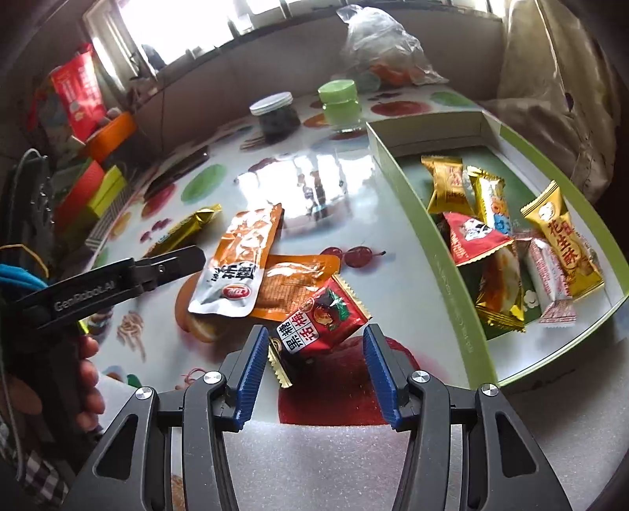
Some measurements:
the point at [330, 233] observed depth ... 18.6 centimeters
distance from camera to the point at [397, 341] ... 12.6 centimeters
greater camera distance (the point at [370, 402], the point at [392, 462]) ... The point at [370, 402]
